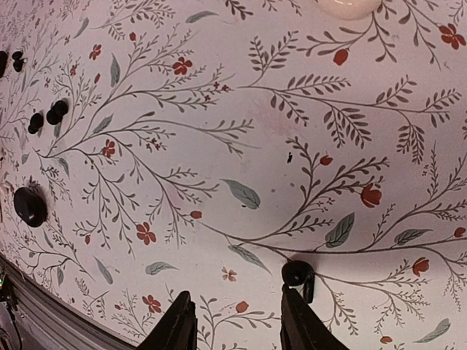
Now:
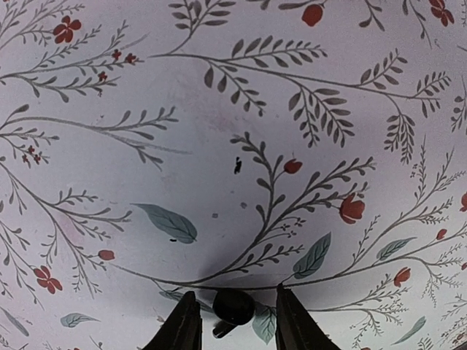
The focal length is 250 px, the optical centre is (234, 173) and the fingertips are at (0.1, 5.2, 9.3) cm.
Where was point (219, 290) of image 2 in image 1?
[270, 249]
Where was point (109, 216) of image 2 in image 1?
[204, 187]
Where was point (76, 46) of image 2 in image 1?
[189, 77]
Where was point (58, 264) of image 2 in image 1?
[158, 221]
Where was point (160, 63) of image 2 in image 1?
[243, 92]
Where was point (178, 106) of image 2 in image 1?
[254, 119]
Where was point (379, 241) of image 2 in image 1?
[395, 227]
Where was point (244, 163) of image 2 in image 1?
[293, 156]
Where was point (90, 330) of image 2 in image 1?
[167, 278]
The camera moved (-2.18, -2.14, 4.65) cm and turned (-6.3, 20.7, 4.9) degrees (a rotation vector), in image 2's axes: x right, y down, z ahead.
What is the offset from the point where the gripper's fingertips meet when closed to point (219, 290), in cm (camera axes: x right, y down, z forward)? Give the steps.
Same point in image 1: (270, 249)
Lens distortion: too large to triangulate
Estimated depth ≈ 9.9 cm
Right of the camera ≈ -0.7 cm
Down from the camera ≈ 5.1 cm
Offset = (right, down, depth) - fingertips = (-0.7, 5.1, 9.9) - (0.1, 5.2, 9.3) = (-0.8, -0.1, 0.6) cm
Would the fingertips close on that exact spot? maybe
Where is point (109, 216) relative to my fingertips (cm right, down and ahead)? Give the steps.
Same point in image 1: (204, 187)
Lens distortion: too large to triangulate
Estimated depth ≈ 9.2 cm
Right of the camera ≈ -5.1 cm
Down from the camera ≈ 1.8 cm
Offset = (right, down, depth) - fingertips = (-5.1, 1.8, 9.2) - (0.1, 5.2, 9.3) = (-5.2, -3.4, -0.1) cm
Would the fingertips close on that exact spot? no
